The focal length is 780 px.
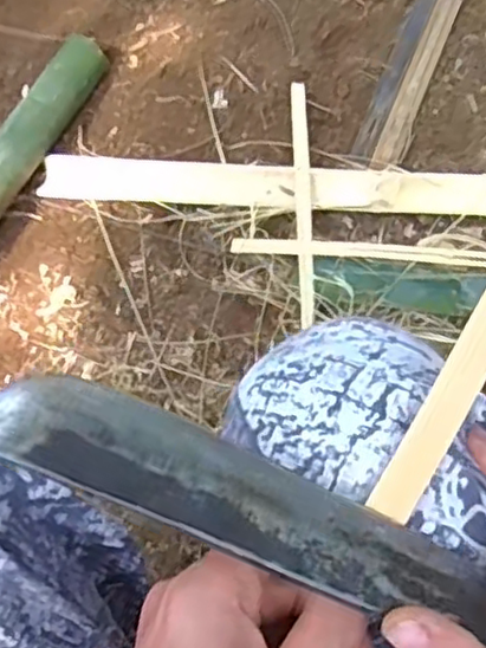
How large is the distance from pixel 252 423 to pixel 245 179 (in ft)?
1.933

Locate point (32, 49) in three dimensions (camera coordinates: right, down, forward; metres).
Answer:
(-0.258, -0.340, 0.973)

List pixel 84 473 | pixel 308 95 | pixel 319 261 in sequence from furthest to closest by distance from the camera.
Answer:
1. pixel 308 95
2. pixel 319 261
3. pixel 84 473

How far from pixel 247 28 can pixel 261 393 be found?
71.5cm

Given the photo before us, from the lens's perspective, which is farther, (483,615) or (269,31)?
(269,31)

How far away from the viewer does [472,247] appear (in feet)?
2.545

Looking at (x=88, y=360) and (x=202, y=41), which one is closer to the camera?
(x=88, y=360)

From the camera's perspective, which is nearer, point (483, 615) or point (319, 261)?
point (483, 615)

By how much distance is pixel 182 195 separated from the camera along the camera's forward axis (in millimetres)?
888

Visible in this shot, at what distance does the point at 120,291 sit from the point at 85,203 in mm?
121

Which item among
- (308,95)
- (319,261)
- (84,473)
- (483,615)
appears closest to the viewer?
(84,473)

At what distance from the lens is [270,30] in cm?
92.1

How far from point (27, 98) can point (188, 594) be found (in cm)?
74.1

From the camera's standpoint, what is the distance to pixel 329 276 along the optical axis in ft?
2.634

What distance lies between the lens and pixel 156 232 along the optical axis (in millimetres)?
873

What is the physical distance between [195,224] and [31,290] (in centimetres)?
19.3

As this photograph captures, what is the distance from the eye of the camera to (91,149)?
920mm

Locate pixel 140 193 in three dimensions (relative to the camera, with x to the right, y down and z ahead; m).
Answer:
(-0.117, -0.150, 0.896)

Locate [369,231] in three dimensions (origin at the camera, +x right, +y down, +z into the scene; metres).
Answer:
(0.139, -0.102, 0.842)

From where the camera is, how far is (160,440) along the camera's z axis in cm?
27.0

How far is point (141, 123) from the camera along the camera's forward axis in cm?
91.9

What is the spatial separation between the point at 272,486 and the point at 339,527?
29 millimetres

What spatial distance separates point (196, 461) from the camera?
0.888 feet
